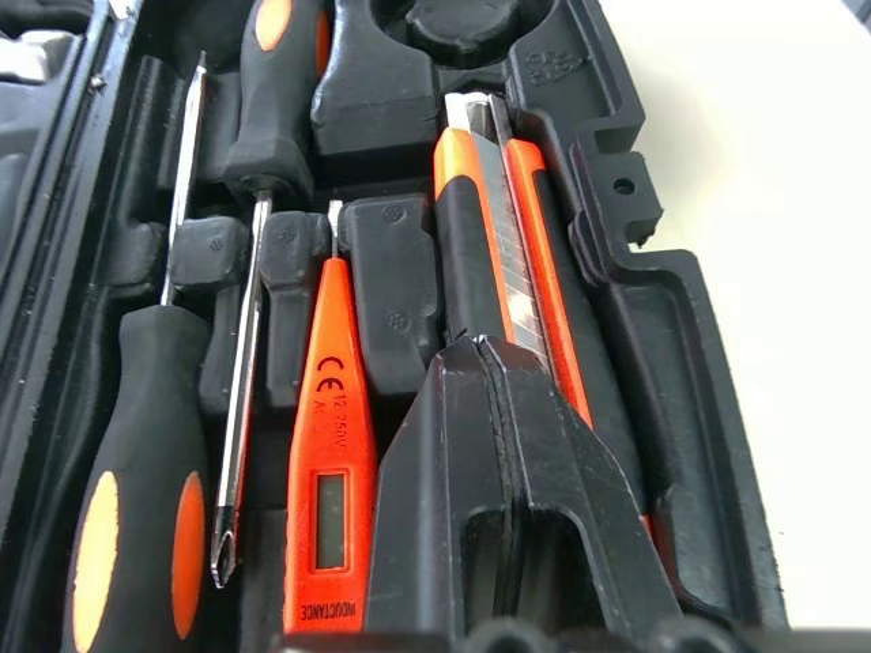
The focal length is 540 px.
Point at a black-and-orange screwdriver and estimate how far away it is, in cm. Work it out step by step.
Pixel: (138, 505)
Endpoints: (97, 456), (204, 466)
Apparent size = sqrt((204 - 97)^2 + (466 - 456)^2) = 107 px
Actual size ≈ 2.1 cm
Depth = focal length * actual size / apparent size = 540 * 2.1 / 107 = 10.6 cm
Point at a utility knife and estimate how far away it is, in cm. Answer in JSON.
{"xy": [479, 219], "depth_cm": 12.4}
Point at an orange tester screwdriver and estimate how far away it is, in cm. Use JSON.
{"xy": [328, 476], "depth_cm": 10.6}
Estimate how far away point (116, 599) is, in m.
0.096
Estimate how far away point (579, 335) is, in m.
0.115
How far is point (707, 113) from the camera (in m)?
0.163
